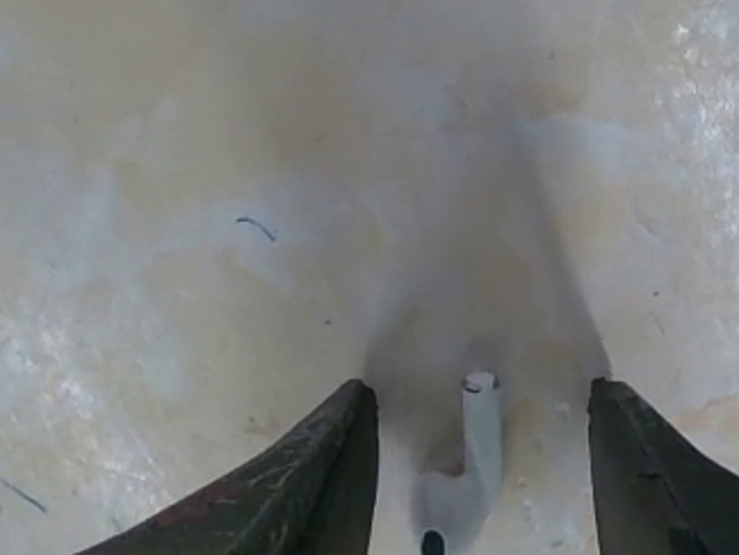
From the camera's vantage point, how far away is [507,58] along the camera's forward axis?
5.24 inches

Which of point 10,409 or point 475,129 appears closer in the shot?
point 475,129

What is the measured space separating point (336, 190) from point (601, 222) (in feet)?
0.138

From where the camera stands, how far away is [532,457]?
0.153 metres

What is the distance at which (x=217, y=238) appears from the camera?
14.7 centimetres

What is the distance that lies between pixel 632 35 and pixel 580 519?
8.4 centimetres

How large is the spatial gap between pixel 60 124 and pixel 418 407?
0.072 meters

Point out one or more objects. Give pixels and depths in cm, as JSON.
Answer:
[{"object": "white earbud", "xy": [473, 471], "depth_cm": 15.5}]

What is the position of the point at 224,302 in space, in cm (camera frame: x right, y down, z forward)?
(-2.3, 0.4, 15.1)

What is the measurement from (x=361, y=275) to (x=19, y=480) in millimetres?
71

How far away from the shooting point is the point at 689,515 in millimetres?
84

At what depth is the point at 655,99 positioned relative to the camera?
0.433ft

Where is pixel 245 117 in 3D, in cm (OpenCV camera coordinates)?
(-1.8, -2.4, 14.1)

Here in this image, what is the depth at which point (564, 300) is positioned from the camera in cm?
14.4

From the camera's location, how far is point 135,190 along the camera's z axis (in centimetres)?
14.7

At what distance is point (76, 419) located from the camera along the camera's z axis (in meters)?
0.160

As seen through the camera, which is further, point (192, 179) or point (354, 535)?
point (192, 179)

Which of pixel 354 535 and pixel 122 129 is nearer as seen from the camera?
pixel 354 535
